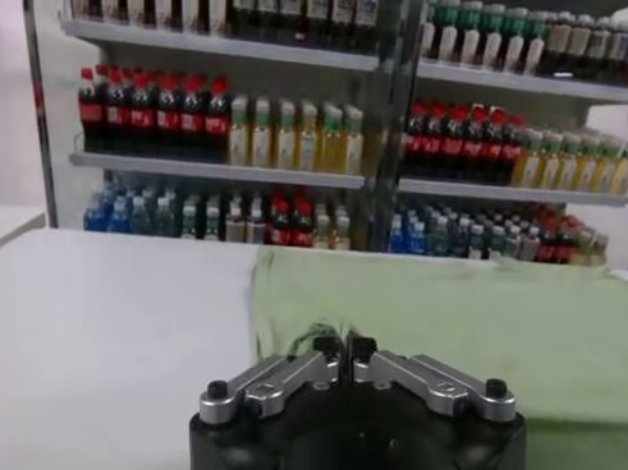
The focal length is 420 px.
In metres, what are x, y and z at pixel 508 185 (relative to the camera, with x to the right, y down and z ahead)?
(0.682, -0.172, 1.471)

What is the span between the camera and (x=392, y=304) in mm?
423

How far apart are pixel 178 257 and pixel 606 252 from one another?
169.8cm

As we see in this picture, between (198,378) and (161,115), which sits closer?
(198,378)

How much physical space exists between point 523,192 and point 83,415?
149.1 cm

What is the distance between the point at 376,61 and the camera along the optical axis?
1.293 meters

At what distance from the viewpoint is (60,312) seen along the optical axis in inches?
14.36

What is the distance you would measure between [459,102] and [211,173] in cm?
100.4

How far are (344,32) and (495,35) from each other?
477mm

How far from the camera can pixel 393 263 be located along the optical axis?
54.1 centimetres

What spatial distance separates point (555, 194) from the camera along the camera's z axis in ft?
4.793

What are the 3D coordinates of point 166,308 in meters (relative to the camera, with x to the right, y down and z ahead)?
(-0.136, 0.068, 0.390)

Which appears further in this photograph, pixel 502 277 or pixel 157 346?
pixel 502 277

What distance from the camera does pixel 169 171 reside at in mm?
1303

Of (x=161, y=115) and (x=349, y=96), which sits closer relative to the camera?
(x=161, y=115)

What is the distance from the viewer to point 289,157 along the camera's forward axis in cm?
135.4

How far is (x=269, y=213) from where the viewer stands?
145.6 cm

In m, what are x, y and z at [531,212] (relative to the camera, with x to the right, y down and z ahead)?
(0.855, -0.088, 1.647)

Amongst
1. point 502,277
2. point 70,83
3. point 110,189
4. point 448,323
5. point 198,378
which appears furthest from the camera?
point 110,189

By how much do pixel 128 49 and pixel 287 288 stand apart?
1.411 metres

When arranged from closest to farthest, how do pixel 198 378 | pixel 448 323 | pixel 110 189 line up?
pixel 198 378 → pixel 448 323 → pixel 110 189

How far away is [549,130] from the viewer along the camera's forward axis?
1453 mm

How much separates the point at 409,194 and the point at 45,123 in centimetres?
123.6
